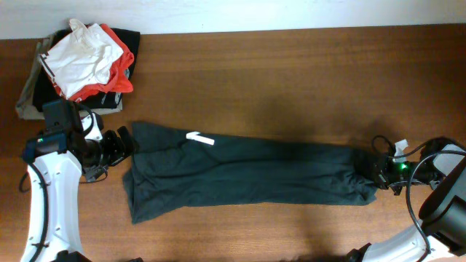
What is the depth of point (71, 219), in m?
0.464
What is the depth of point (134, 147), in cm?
71.7
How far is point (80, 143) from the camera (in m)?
0.565
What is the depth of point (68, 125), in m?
0.597
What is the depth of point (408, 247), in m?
0.569
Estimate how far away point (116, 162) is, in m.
0.706
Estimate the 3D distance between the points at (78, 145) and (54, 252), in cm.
19.2
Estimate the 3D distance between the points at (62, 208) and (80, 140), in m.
0.149
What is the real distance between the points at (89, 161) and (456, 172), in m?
0.630
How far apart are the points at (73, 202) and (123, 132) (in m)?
0.264
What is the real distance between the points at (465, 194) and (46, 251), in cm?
58.0
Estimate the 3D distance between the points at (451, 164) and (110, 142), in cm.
67.4
